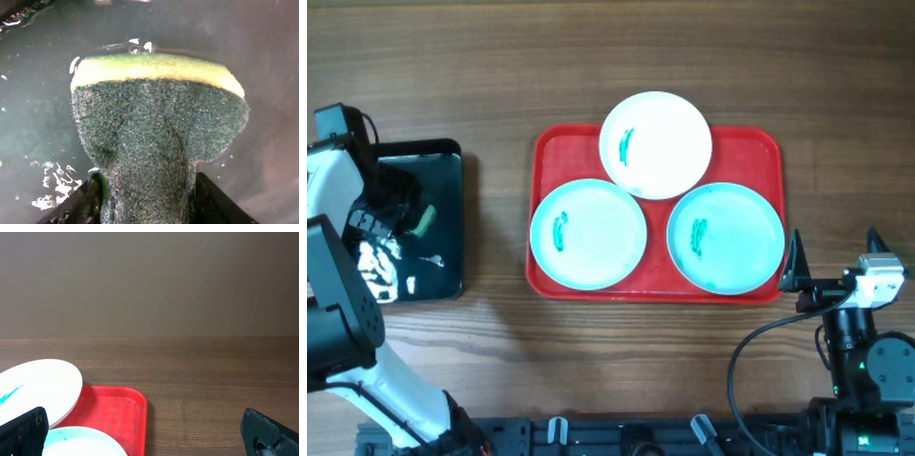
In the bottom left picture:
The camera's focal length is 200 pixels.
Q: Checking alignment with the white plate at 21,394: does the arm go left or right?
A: Left.
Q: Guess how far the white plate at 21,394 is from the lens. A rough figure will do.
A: 37cm.
